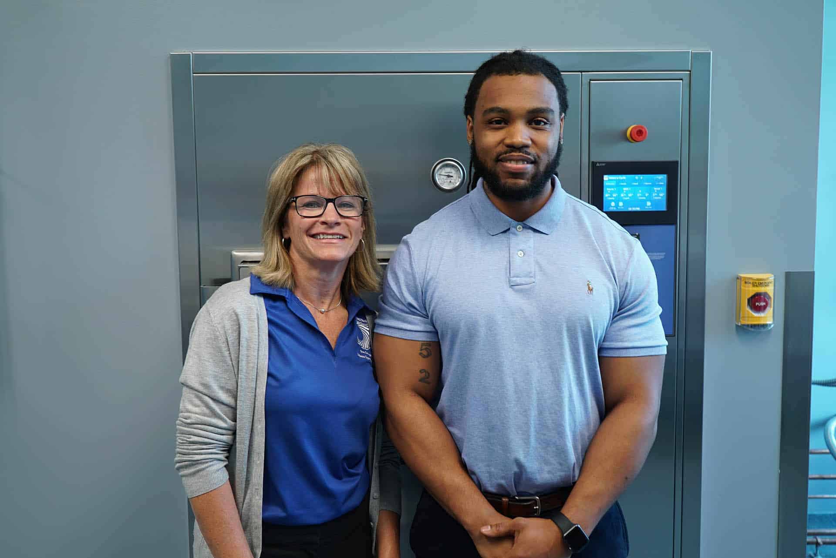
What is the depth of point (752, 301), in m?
1.65
